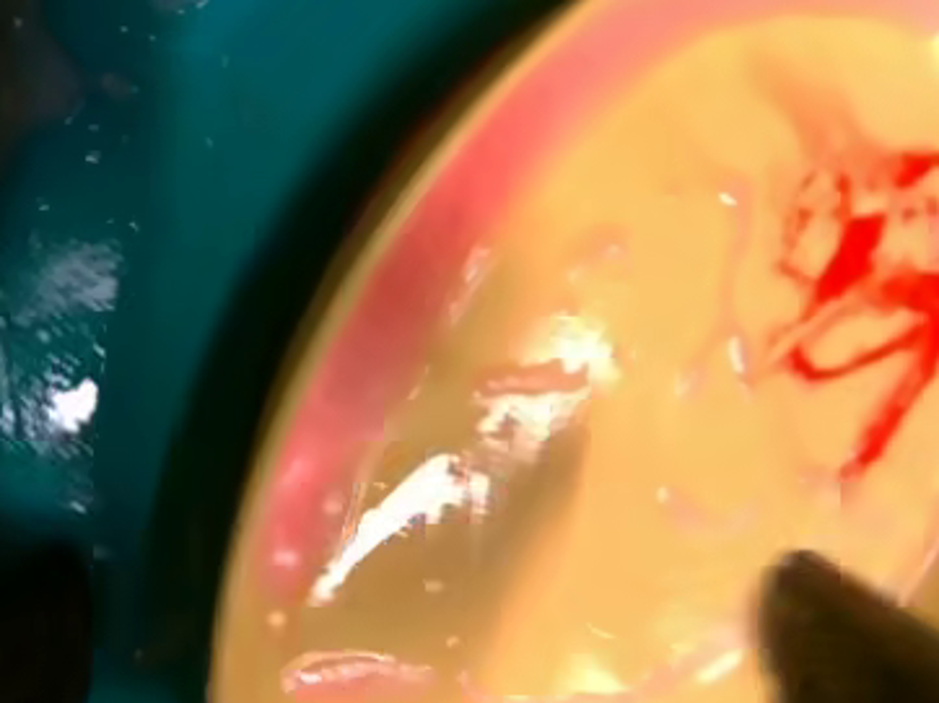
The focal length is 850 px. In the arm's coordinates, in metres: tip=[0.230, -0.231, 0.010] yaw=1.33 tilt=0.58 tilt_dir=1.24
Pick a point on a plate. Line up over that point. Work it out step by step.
Plate: at (712, 338)
Going straight down, the gripper lands at: (360, 510)
Error right in the image ≈ 0.059 m
Error up in the image ≈ 0.007 m
Image right, in the arm's axes = (cos(yaw), sin(yaw)) = (cos(1.33), sin(1.33)) = (0.238, 0.971)
Image up, in the arm's axes = (-sin(yaw), cos(yaw)) = (-0.971, 0.238)
Move = error right × image right + error up × image up = 0.059 × (0.238, 0.971) + 0.007 × (-0.971, 0.238) = (0.007, 0.059) m
Target = tip + move = (0.230, -0.231) + (0.007, 0.059) = (0.237, -0.172) m
Length of the move = √(0.007² + 0.059²) = 0.059 m
Lined up already (within 0.02 m)? 0.059 ≥ 0.02, so no
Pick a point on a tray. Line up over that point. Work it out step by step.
Tray: at (245, 128)
Going straight down, the gripper lands at: (360, 510)
Error right in the image ≈ -0.008 m
Error up in the image ≈ 0.049 m
Image right, in the arm's axes = (cos(yaw), sin(yaw)) = (cos(1.33), sin(1.33)) = (0.238, 0.971)
Image up, in the arm's axes = (-sin(yaw), cos(yaw)) = (-0.971, 0.238)
Move = error right × image right + error up × image up = -0.008 × (0.238, 0.971) + 0.049 × (-0.971, 0.238) = (-0.049, 0.004) m
Target = tip + move = (0.230, -0.231) + (-0.049, 0.004) = (0.181, -0.227) m
Length of the move = √((-0.049)² + 0.004²) = 0.049 m
Lined up already (within 0.02 m)? 0.049 ≥ 0.02, so no
